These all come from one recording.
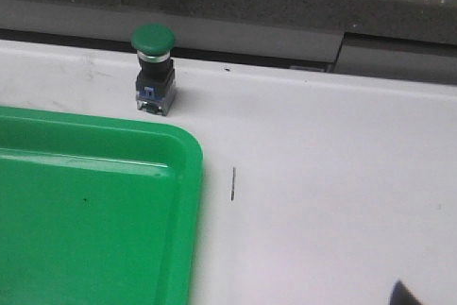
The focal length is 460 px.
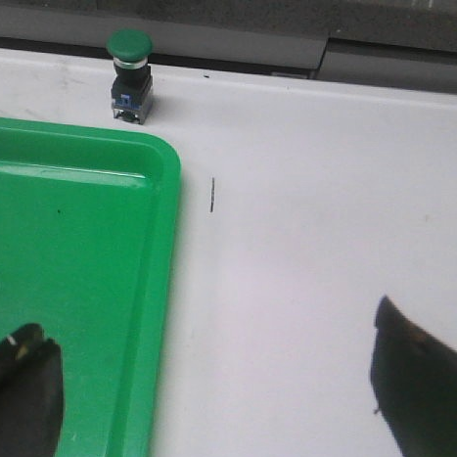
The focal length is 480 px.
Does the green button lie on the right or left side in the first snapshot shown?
left

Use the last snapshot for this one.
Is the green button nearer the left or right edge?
left

